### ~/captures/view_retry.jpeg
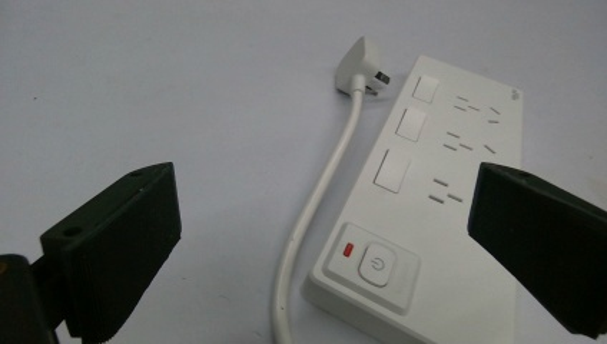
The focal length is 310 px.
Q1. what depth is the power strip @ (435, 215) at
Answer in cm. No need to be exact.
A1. The power strip @ (435, 215) sits about 15 centimetres away.

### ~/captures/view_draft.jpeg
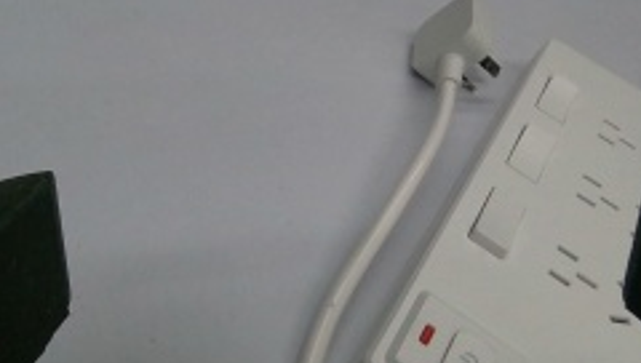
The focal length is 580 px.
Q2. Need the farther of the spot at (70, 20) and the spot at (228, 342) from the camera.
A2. The more distant is the spot at (70, 20).

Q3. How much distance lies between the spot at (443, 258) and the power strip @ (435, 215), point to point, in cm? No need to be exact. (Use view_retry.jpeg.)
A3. About 2 centimetres, straight-line.

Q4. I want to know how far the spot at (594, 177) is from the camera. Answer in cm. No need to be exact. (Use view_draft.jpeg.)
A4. It's roughly 23 centimetres from the lens.

